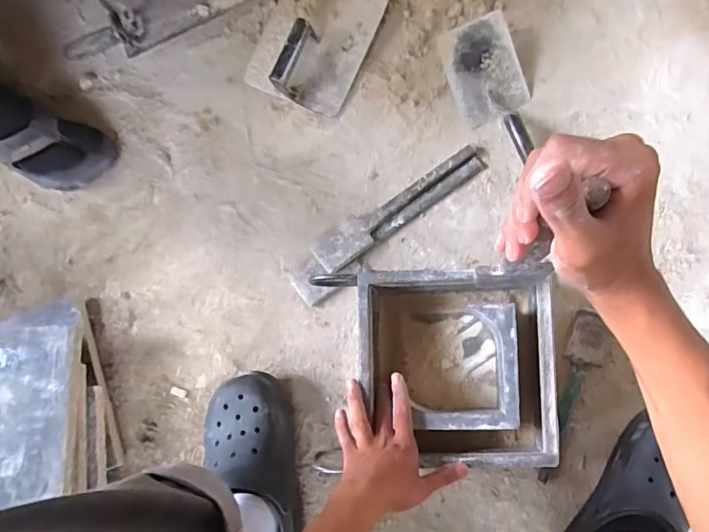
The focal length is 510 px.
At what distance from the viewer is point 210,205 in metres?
0.844

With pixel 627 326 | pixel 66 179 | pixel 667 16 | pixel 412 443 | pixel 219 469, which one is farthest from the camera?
pixel 66 179

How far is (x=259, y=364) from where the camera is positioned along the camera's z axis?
0.749 meters

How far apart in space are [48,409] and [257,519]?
1.043 ft

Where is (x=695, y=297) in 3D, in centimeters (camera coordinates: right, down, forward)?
(47.6, 4.3, 65.4)

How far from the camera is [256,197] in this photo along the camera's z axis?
0.832 m

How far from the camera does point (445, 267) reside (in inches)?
28.86

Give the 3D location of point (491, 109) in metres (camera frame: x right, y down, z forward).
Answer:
(0.210, -0.232, 0.780)

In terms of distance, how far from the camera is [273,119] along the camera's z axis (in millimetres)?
855

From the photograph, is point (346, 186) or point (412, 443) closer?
point (412, 443)

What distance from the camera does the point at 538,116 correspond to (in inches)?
30.31

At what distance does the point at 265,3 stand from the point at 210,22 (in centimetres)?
9.5

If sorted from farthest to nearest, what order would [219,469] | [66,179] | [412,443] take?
1. [66,179]
2. [219,469]
3. [412,443]

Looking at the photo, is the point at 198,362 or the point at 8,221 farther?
the point at 8,221

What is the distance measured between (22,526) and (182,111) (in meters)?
0.692

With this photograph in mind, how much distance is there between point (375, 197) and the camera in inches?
30.93

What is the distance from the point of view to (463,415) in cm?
56.1

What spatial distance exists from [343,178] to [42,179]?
0.469 meters

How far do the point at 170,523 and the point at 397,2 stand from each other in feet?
2.617

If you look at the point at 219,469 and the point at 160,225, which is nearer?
the point at 219,469

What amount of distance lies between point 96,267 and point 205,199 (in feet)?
0.626

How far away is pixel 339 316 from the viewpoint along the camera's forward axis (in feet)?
2.446

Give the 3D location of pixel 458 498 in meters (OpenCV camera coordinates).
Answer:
(0.143, 0.319, 0.655)
